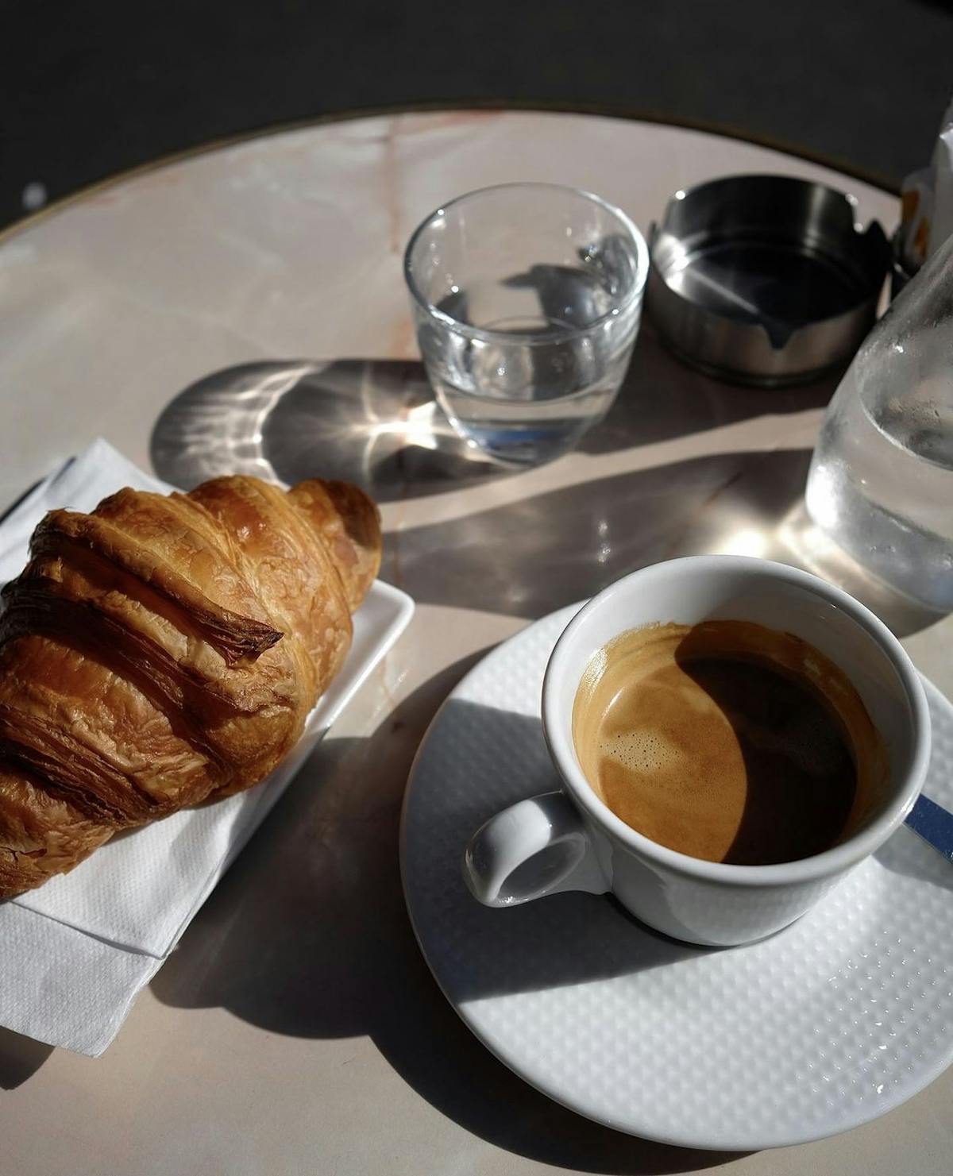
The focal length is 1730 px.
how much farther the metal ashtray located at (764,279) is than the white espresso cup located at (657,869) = 156 millimetres
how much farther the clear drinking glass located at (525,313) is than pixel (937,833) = 127 millimetres
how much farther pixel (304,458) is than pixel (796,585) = 111 millimetres
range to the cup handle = 329 millimetres
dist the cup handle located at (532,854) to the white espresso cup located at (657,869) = 24 millimetres
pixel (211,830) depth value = 376 millimetres
